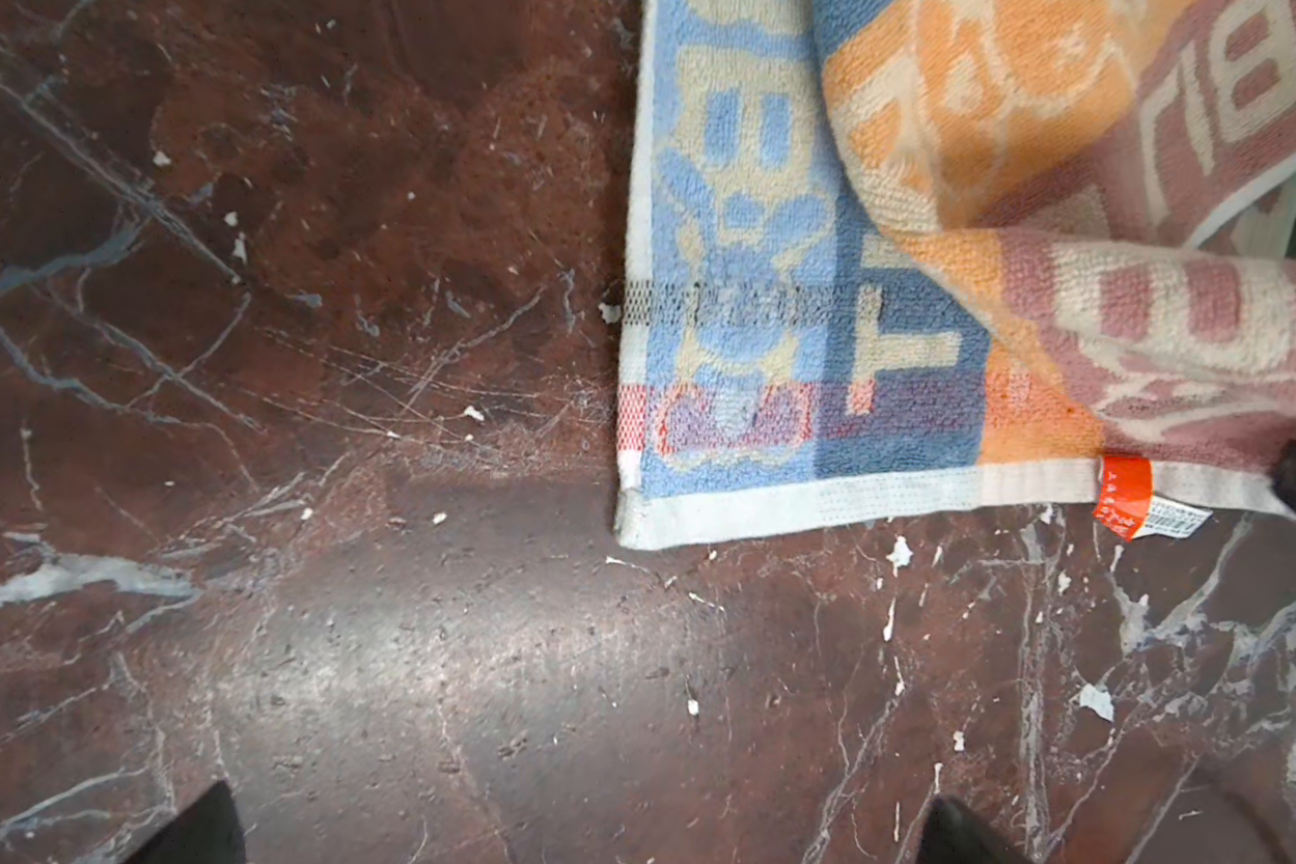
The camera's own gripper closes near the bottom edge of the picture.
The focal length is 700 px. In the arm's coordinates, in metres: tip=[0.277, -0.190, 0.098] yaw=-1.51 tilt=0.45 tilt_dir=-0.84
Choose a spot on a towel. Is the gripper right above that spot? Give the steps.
Towel: pixel (1017, 53)
Spot straight below the gripper: (441, 588)
Error right in the image ≈ 0.156 m
Error up in the image ≈ 0.128 m
Image right, in the arm's axes = (cos(yaw), sin(yaw)) = (cos(-1.51), sin(-1.51)) = (0.061, -0.998)
Image up, in the arm's axes = (-sin(yaw), cos(yaw)) = (0.998, 0.061)
Move = error right · image right + error up · image up = 0.156 · (0.061, -0.998) + 0.128 · (0.998, 0.061) = (0.137, -0.148) m
Goal = tip + move = (0.277, -0.190) + (0.137, -0.148) = (0.414, -0.338) m
Distance to move = √(0.137² + (-0.148)²) = 0.202 m
Lined up (within 0.02 m)? 0.202 ≥ 0.02, so no
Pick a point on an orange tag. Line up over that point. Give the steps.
Orange tag: pixel (1128, 473)
Spot straight below the gripper: (441, 588)
Error right in the image ≈ 0.233 m
Error up in the image ≈ 0.011 m
Image right, in the arm's axes = (cos(yaw), sin(yaw)) = (cos(-1.51), sin(-1.51)) = (0.061, -0.998)
Image up, in the arm's axes = (-sin(yaw), cos(yaw)) = (0.998, 0.061)
Move = error right · image right + error up · image up = 0.233 · (0.061, -0.998) + 0.011 · (0.998, 0.061) = (0.025, -0.232) m
Goal = tip + move = (0.277, -0.190) + (0.025, -0.232) = (0.302, -0.422) m
Distance to move = √(0.025² + (-0.232)²) = 0.233 m
Lined up before the move (within 0.02 m)? 0.233 ≥ 0.02, so no
